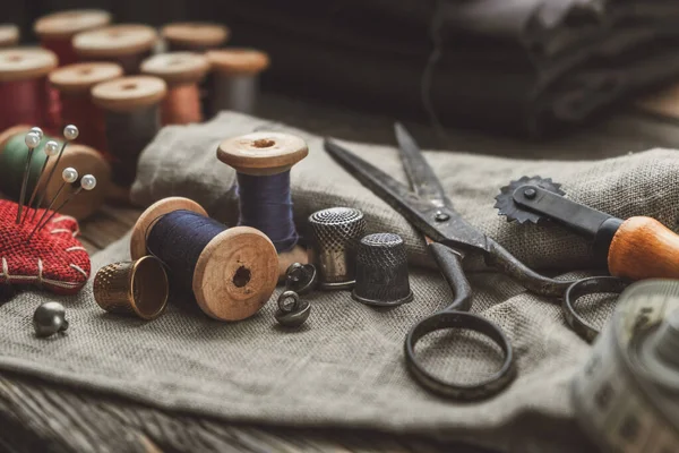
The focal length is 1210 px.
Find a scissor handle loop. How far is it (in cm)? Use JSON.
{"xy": [452, 386], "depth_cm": 33.1}
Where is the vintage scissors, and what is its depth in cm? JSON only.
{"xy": [447, 259], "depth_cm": 38.3}
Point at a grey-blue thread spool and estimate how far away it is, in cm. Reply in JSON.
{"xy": [267, 187], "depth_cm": 40.3}
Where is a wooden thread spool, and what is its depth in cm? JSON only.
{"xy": [220, 264], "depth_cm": 37.1}
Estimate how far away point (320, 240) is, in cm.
39.7
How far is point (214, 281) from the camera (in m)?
0.371
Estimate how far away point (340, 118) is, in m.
0.577
